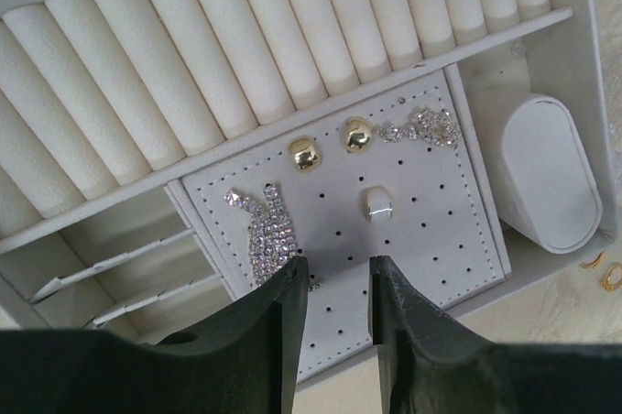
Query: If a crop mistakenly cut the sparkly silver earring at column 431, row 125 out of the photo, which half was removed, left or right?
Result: right
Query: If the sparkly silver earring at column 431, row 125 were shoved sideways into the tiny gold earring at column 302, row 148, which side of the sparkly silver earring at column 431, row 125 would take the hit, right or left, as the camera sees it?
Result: left
